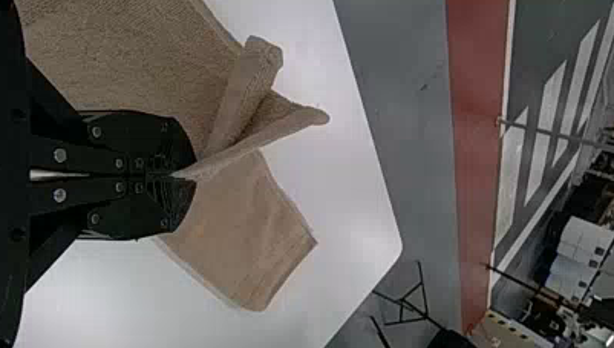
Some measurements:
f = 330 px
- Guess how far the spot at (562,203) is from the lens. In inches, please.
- 284.2 inches
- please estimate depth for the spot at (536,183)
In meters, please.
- 5.020 meters
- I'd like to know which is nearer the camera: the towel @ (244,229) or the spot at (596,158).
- the towel @ (244,229)
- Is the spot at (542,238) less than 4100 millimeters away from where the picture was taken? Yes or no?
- no
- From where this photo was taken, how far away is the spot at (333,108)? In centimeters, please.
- 52.7 centimeters
